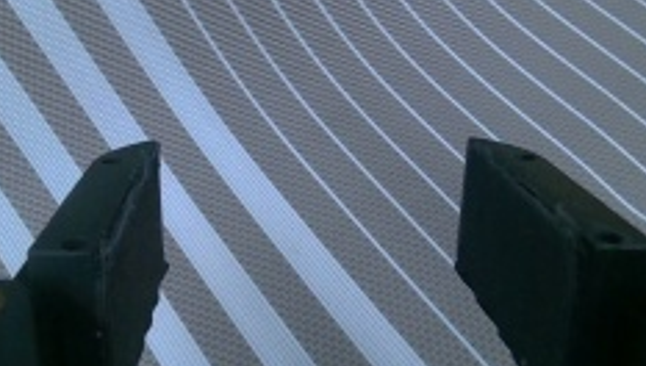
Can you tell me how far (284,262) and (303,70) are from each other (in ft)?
0.221

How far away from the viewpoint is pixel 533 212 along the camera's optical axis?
0.283 ft

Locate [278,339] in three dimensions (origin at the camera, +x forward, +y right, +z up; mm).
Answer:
(171, -13, -44)

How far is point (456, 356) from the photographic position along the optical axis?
17.0 centimetres

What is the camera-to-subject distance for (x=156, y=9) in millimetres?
202

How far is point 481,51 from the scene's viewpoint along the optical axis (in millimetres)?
210

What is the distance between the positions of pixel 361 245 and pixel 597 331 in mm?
106

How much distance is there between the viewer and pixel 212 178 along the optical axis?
0.191 m

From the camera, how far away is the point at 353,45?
0.690 ft

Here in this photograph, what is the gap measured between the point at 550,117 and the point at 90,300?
0.167m

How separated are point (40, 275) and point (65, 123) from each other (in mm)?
138

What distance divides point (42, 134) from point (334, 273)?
10.5 centimetres

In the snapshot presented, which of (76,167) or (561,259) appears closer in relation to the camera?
(561,259)

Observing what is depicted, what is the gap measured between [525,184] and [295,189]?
10.6cm

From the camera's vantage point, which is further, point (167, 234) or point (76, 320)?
point (167, 234)

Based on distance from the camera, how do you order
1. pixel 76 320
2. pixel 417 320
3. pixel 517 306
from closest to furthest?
1. pixel 76 320
2. pixel 517 306
3. pixel 417 320

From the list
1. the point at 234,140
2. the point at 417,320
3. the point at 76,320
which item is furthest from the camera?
the point at 234,140

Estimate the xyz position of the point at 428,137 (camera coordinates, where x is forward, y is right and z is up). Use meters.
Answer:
(0.196, 0.033, 0.015)

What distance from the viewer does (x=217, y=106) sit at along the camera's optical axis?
0.657 feet

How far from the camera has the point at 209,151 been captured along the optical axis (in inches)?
7.66

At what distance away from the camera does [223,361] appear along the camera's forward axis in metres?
0.169

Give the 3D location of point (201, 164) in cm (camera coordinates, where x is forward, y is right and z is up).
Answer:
(19.2, -4.0, 0.6)

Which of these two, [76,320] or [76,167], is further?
[76,167]
